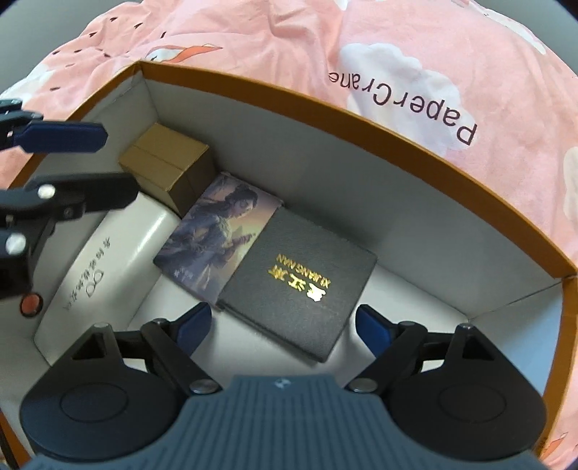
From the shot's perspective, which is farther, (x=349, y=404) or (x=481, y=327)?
(x=481, y=327)

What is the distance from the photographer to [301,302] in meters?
0.16

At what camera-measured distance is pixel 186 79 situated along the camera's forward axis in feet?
0.43

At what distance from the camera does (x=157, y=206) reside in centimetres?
18.4

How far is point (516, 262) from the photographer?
0.10 metres

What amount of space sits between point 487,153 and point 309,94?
0.18 m

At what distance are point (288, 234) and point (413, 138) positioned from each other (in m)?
0.15

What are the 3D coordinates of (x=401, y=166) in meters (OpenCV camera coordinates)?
(0.052, -0.034, 0.109)

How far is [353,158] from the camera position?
0.12 m

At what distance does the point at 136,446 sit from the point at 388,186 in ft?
0.45

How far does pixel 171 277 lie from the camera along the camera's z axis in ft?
0.57

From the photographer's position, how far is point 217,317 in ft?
0.60

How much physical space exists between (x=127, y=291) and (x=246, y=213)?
0.339 ft

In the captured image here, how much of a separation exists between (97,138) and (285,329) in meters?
0.16

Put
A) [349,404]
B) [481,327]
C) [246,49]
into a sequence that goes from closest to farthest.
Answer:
[349,404] → [481,327] → [246,49]

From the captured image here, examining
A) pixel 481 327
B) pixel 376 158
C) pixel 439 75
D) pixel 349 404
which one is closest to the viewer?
pixel 349 404

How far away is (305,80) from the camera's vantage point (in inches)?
9.95

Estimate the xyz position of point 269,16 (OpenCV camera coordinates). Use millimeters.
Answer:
(-18, -281, 251)

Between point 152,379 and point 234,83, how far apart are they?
131mm

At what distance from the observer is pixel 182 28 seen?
25.3 cm

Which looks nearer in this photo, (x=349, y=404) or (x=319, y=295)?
(x=349, y=404)

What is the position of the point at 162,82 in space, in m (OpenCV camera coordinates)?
(-0.079, -0.104, 0.141)

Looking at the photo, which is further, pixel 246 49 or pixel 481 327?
pixel 246 49
